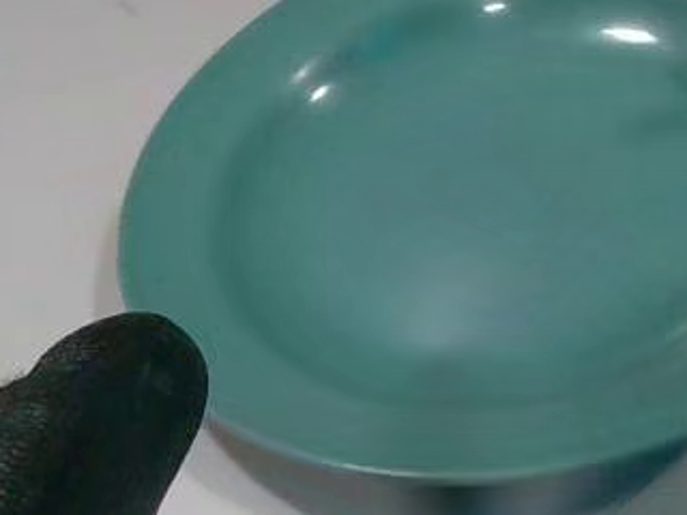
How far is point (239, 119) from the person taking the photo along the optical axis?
0.290 meters

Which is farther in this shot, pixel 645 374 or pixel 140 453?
pixel 645 374

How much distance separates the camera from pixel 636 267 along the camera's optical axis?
0.225m

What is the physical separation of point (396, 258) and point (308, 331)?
0.114ft

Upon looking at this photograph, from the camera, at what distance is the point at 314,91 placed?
30.1cm

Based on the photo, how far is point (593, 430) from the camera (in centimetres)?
17.4

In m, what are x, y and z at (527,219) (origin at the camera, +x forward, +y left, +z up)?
(0.247, -0.052, 0.011)

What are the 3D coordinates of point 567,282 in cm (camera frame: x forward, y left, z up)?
(22.7, -5.9, -0.7)

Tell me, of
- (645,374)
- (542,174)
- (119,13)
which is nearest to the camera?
(645,374)

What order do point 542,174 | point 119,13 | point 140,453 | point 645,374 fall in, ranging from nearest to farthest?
point 140,453 → point 645,374 → point 542,174 → point 119,13

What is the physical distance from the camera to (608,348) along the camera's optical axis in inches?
8.23

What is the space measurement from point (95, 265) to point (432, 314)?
0.113 meters

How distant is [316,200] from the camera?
0.880 feet

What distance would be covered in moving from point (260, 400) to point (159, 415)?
0.114 metres

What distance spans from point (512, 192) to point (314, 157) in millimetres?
66

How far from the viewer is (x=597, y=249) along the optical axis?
0.762 feet

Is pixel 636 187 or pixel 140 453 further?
pixel 636 187

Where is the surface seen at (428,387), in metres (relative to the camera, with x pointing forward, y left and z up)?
(0.214, -0.021, -0.032)

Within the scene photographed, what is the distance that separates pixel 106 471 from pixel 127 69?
0.331 m

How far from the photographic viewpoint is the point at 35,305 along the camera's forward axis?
10.69 inches

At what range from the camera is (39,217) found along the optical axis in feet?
1.008

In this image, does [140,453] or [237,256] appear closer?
[140,453]

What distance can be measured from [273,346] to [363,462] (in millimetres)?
52
